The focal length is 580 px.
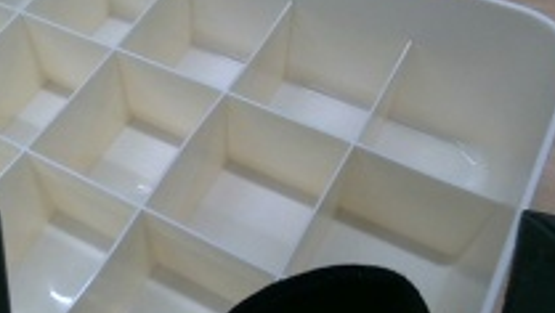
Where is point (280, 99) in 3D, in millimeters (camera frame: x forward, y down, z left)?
(303, -29, 0)

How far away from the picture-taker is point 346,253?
0.252 metres

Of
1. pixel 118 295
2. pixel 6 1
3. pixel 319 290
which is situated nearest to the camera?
pixel 319 290

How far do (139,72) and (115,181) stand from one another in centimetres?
5.3

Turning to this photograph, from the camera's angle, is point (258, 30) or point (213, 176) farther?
point (258, 30)

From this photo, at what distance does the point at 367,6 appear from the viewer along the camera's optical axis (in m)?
0.260

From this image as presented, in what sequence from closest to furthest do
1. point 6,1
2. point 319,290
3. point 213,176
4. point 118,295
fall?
point 319,290
point 118,295
point 213,176
point 6,1

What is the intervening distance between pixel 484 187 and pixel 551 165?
39 millimetres

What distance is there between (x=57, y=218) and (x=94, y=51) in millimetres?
80

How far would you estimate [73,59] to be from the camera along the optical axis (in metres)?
0.279

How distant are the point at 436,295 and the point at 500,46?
0.103 m

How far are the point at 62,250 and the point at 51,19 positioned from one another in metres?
0.125

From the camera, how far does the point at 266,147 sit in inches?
10.10

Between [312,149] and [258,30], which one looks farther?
[258,30]

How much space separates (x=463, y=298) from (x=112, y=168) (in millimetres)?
165

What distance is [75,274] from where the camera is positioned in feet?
0.795

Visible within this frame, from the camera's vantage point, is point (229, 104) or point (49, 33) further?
point (49, 33)

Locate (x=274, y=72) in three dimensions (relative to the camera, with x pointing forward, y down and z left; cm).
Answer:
(29.3, -4.1, 0.2)

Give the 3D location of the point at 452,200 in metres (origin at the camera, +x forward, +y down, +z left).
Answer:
(0.224, 0.017, -0.064)

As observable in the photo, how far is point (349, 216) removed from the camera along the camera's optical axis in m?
0.262

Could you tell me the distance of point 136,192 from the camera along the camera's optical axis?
268 mm

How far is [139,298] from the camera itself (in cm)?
23.7

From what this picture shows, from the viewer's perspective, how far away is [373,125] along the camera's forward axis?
258 millimetres
